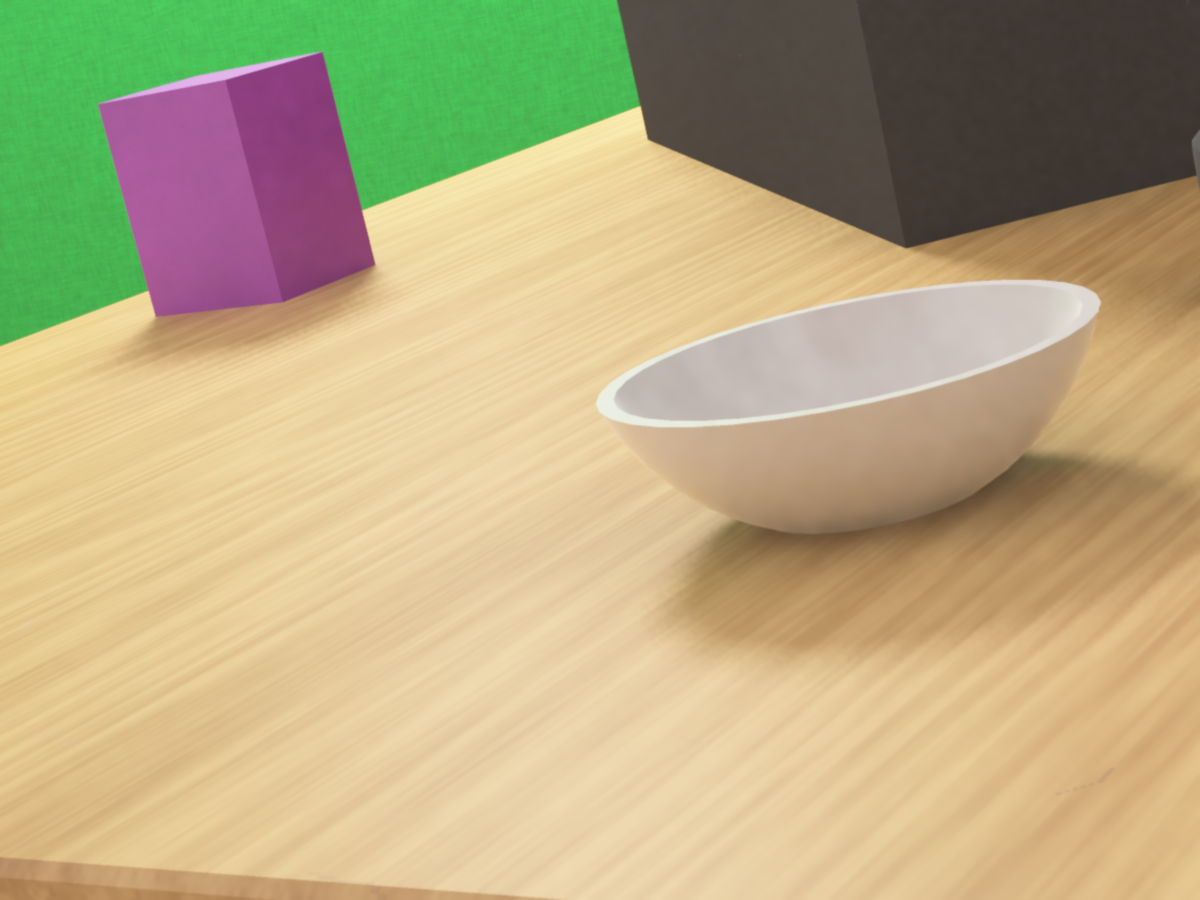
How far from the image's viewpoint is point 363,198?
310.2cm

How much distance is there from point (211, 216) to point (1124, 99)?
31.4 cm

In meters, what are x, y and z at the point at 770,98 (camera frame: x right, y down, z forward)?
(0.053, -0.109, 0.760)

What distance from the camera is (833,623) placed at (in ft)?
1.16

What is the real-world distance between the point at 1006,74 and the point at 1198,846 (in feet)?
1.33

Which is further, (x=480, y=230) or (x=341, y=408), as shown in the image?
(x=480, y=230)

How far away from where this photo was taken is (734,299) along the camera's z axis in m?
0.62

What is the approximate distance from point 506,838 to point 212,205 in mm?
532

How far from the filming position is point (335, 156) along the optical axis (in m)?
0.83

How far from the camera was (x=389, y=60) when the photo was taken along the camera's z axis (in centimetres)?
306.2

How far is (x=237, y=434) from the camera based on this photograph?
0.60 m

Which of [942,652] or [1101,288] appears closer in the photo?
[942,652]

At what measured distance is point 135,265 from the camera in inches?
122.82

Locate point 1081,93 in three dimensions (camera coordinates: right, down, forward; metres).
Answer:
(0.125, -0.093, 0.638)

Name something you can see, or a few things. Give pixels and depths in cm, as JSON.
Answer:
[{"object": "bowl", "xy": [864, 439], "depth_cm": 37.3}]

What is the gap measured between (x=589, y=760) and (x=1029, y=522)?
0.10m

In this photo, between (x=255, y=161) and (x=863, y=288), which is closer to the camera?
(x=863, y=288)

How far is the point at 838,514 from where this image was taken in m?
0.39
